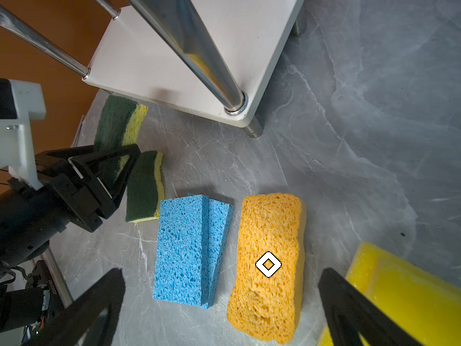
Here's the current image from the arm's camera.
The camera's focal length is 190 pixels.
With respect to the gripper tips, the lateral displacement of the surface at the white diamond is 3.9 centimetres right.
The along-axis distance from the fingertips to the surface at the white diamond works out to 5.0 centimetres.
